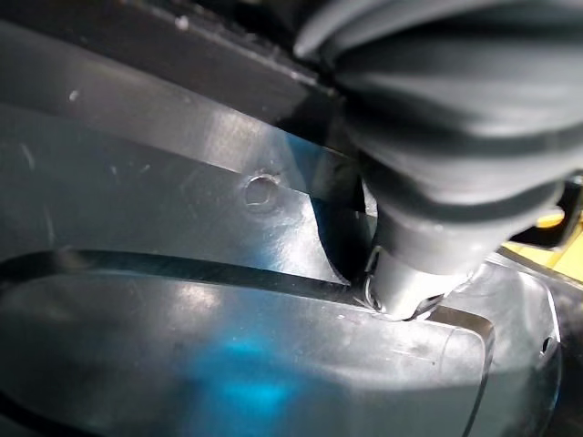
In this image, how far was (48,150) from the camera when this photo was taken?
7.7 centimetres

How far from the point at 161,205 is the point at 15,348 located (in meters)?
0.074

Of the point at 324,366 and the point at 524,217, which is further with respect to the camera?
the point at 324,366

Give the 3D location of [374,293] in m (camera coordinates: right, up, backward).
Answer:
(0.024, -0.021, -0.089)

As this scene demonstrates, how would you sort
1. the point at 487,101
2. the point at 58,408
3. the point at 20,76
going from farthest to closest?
the point at 58,408 → the point at 20,76 → the point at 487,101

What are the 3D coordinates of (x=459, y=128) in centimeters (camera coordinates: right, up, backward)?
(2.7, 1.7, -4.7)

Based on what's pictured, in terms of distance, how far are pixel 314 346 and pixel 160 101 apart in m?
0.097

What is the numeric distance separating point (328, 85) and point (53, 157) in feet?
0.260

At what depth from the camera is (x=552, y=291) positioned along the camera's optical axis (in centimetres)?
14.6

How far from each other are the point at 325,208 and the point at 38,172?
8.5cm

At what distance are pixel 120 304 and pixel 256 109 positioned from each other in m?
0.075

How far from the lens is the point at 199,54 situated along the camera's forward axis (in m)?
0.063

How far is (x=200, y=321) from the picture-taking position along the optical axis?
0.094 m

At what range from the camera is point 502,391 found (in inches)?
6.09

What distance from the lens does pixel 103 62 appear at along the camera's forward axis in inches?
2.66

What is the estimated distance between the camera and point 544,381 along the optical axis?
0.160 metres

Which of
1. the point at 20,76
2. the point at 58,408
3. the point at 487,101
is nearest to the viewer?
the point at 487,101

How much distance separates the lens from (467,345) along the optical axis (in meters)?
0.133

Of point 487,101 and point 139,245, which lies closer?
point 487,101

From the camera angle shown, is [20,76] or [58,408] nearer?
[20,76]

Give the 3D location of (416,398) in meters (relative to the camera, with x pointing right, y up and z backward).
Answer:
(0.056, -0.081, -0.132)

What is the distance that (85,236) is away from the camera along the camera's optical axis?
0.279 feet

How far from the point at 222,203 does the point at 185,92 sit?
1.24 inches
